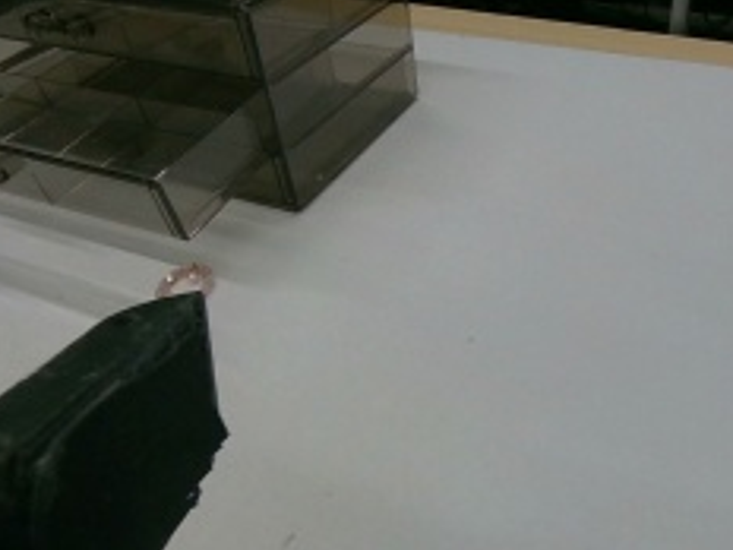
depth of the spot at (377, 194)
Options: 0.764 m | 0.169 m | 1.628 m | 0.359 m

0.359 m

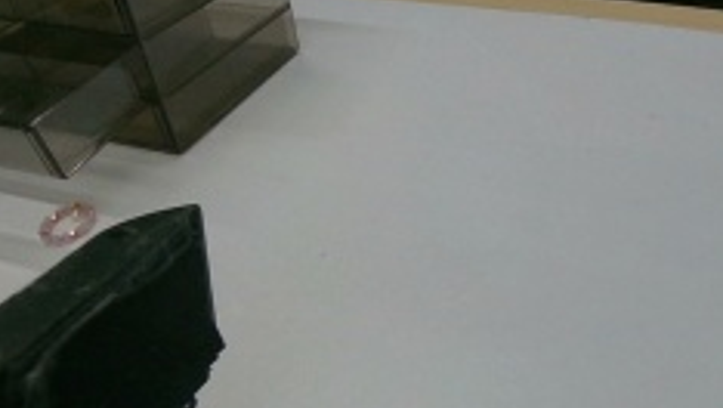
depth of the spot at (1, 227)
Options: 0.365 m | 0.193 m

0.365 m

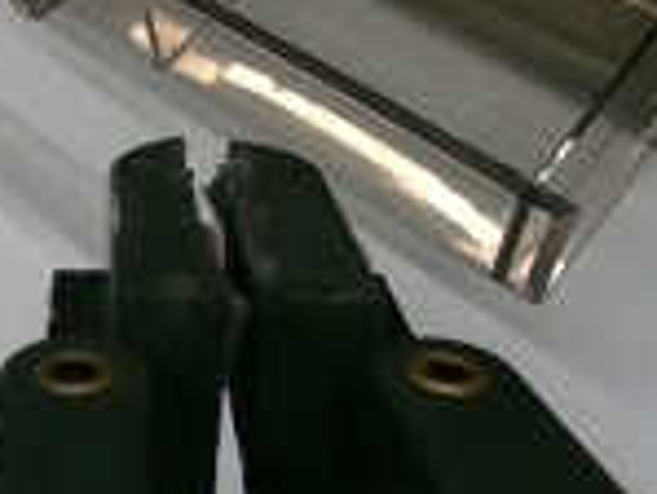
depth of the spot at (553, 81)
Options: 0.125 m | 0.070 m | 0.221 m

0.221 m

